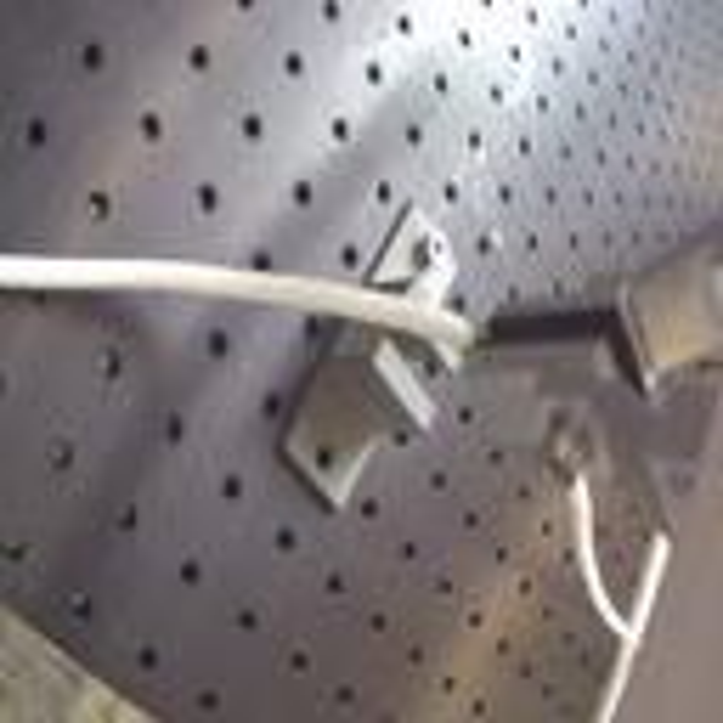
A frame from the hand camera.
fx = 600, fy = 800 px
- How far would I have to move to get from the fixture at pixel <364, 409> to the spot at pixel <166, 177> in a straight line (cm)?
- 9.2 centimeters.
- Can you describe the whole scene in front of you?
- You are looking at a grey metal board covered in a regular grid of holes, with a metal bracket mounted on it. A thick white cable comes in from the left and crosses the bracket, and other metal parts and a thinner white cord are on the right. Bright light reflects off the board near the top.
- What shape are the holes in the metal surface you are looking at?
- The holes are round.
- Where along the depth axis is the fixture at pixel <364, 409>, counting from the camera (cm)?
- 21.4 centimeters.
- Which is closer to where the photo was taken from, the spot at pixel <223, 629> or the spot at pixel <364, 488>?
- The spot at pixel <223, 629>.
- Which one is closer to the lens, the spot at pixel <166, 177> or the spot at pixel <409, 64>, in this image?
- The spot at pixel <166, 177>.
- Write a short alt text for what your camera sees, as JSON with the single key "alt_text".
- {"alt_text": "A white cable passing across a metal bracket on a perforated metal board"}
